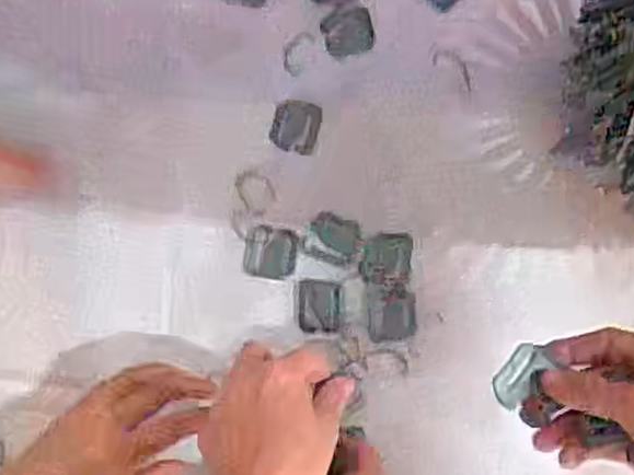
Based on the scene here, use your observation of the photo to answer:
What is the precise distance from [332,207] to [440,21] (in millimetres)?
166

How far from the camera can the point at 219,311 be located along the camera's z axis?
60.3 centimetres

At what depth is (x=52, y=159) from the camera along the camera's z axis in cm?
59.2

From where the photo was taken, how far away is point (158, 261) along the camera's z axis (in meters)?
0.604

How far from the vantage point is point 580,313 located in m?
0.597

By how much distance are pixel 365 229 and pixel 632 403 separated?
0.260m

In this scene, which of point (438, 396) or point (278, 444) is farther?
point (438, 396)

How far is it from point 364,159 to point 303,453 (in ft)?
0.821

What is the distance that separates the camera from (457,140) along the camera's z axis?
0.601 metres

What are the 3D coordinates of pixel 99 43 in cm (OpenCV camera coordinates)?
(-16.5, -14.7, 61.4)

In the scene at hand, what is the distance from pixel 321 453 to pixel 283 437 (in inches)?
1.09

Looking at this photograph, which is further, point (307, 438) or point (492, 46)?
point (492, 46)

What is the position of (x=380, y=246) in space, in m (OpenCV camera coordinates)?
(0.047, 0.007, 0.600)

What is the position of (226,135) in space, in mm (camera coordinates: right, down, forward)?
(-69, -78, 614)

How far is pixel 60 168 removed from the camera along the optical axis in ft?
1.947

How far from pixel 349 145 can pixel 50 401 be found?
291 millimetres

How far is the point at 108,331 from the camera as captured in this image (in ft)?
1.960

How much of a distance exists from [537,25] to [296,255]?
9.96 inches

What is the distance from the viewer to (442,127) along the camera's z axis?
60.4 cm

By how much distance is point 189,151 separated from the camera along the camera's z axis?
0.612 m

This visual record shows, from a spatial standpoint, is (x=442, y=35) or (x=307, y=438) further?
(x=442, y=35)
